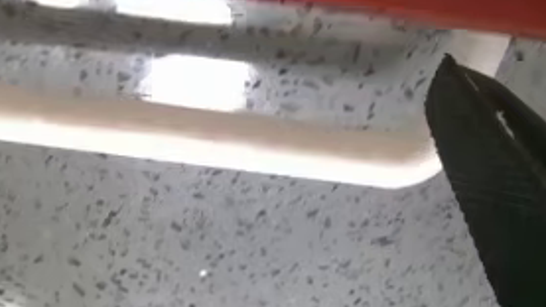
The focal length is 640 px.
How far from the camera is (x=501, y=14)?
0.372ft

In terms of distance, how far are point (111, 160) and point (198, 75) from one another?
3.9 cm

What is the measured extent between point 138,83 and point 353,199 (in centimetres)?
7.9

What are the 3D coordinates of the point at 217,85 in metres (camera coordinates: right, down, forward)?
(-0.017, -0.020, 0.186)

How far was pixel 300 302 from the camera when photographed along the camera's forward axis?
0.236 m

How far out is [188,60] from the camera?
0.181m

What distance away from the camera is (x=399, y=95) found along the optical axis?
196mm

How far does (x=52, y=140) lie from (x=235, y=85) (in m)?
0.061

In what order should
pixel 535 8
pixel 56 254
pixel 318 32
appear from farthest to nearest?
pixel 56 254
pixel 318 32
pixel 535 8

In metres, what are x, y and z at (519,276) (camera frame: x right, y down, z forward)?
(0.035, 0.018, 0.105)

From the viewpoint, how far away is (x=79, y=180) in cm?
19.7

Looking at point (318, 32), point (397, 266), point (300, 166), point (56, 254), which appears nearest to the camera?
point (300, 166)

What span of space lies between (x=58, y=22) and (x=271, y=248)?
10.4 cm

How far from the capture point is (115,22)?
0.561 feet

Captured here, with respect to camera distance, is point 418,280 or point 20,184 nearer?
point 20,184

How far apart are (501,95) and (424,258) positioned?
0.129 meters

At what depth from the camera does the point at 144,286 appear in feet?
0.735

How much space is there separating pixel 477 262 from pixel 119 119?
143 mm

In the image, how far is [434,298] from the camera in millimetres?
242

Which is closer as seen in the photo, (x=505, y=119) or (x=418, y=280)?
(x=505, y=119)

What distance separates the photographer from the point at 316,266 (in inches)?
8.98

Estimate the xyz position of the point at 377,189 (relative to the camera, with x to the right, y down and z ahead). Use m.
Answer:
(0.031, 0.011, 0.214)

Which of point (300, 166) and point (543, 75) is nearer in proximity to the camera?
point (300, 166)
